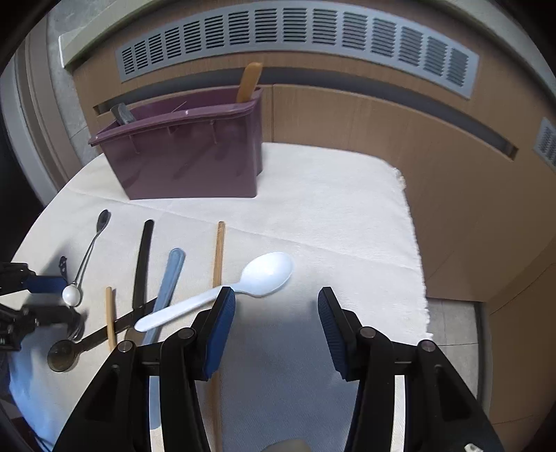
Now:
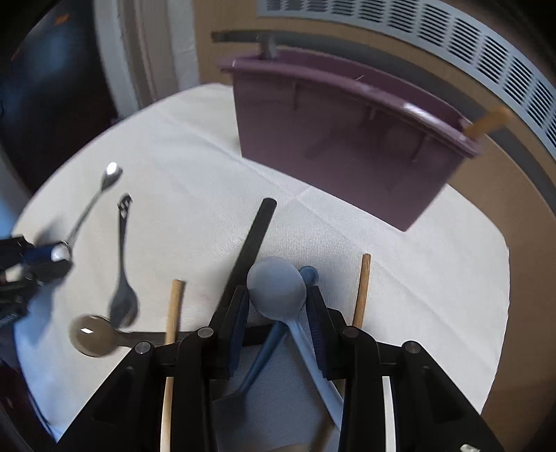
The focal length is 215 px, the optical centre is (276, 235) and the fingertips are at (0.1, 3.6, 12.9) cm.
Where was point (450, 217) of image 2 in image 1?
[306, 167]
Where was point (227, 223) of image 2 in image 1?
[126, 247]
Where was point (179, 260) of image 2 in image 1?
[103, 281]
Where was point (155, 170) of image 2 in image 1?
[77, 232]
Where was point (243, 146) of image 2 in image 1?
[126, 192]
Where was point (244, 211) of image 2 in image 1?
[135, 235]
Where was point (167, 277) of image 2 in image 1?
[98, 294]
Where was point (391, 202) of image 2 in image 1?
[230, 179]
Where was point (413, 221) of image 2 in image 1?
[256, 186]
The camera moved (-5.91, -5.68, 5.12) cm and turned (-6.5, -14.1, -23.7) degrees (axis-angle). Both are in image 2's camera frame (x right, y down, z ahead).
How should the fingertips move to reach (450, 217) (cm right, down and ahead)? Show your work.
Match in image 1: (306, 167)
Lens distortion: too large to triangulate
Depth by eye ≈ 18.0 cm
Right of the camera ≈ 19.5 cm
Down from the camera ≈ -2.1 cm
From the fingertips = (right, down, depth) − fingertips = (19.5, -2.1, 18.0) − (0.1, 3.6, 12.9) = (19.4, -5.7, 5.1) cm
Would closing now pinch that exact spot? no
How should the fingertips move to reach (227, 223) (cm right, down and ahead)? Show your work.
Match in image 1: (126, 247)
Lens distortion: too large to triangulate
Depth by eye ≈ 16.5 cm
Right of the camera = (x − centre x) × depth ÷ focal length = (227 − 276) × 16.5 ÷ 215 = -3.8 cm
Down from the camera = (y − centre y) × depth ÷ focal length = (223 − 235) × 16.5 ÷ 215 = -0.9 cm
From the fingertips = (right, down, depth) − fingertips = (-3.8, -0.9, 16.5) − (0.1, 3.6, 12.9) = (-3.9, -4.5, 3.6) cm
Would closing now pinch that exact spot? no
